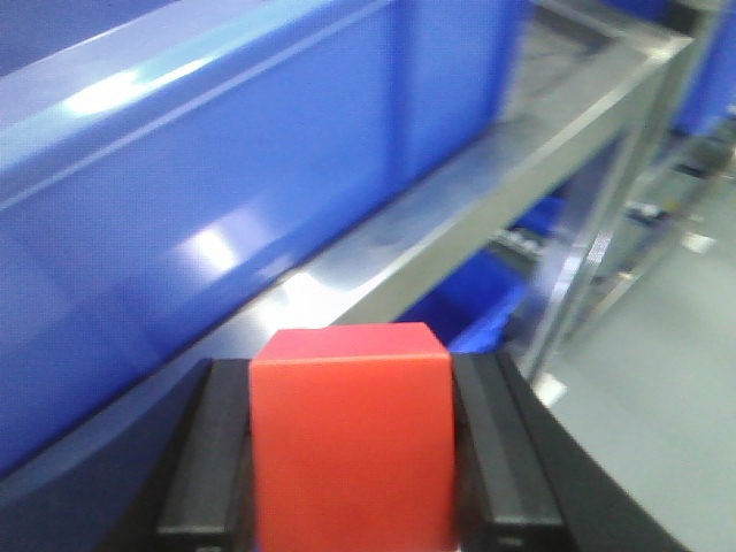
Q: I want to know how far pixel (566, 245) is from the camera. No need to be exact.
A: ~26in.
Q: I want to know how far pixel (691, 289) is from the camera. No need to be exact.
A: ~56in.
Q: I want to know how far pixel (506, 474) is from the camera. No need to be exact.
A: ~3in.
Q: I want to know how far pixel (383, 498) is from the camera. No need to be exact.
A: ~4in.
